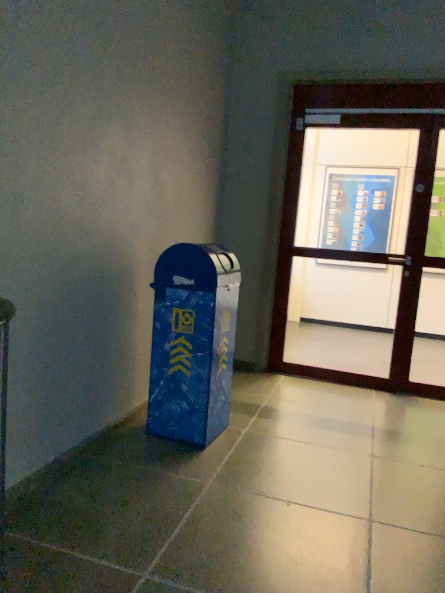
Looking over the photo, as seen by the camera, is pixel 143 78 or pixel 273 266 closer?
pixel 143 78

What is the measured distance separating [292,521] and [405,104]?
10.2 feet

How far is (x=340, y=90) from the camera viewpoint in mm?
3900

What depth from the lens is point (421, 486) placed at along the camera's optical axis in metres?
2.41

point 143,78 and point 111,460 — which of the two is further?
point 143,78

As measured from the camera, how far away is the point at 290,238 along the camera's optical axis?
4156 millimetres

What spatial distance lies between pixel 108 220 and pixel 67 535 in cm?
145

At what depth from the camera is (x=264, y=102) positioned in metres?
4.06

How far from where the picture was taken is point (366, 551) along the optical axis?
1.87 meters

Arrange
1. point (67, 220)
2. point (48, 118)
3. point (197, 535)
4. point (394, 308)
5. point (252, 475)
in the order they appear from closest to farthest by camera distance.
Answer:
point (197, 535) → point (48, 118) → point (67, 220) → point (252, 475) → point (394, 308)

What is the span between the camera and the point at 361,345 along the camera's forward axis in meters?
4.17

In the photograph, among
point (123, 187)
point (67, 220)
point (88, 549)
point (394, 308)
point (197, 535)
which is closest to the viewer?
point (88, 549)

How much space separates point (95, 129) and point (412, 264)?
8.64 feet

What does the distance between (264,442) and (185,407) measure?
50 cm

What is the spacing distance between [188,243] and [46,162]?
5.11ft

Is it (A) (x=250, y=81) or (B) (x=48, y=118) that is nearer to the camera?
(B) (x=48, y=118)

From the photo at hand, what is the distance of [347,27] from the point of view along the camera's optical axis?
12.6 ft

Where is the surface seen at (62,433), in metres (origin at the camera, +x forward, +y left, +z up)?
(2.33, 0.75, -0.67)

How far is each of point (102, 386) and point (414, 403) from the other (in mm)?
2287

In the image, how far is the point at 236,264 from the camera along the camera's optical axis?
2877 mm

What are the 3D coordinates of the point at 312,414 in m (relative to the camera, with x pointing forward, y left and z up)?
(3.28, -0.60, -0.82)

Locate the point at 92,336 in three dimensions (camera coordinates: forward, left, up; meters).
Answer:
(2.52, 0.65, -0.23)

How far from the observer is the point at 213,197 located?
4.02m
